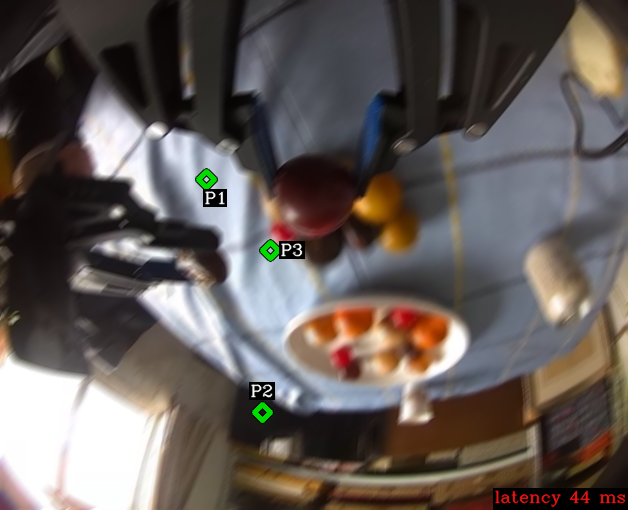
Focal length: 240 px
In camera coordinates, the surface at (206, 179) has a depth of 202 mm.
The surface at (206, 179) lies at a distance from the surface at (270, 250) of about 100 mm.
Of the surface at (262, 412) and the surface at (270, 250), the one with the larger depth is the surface at (262, 412).
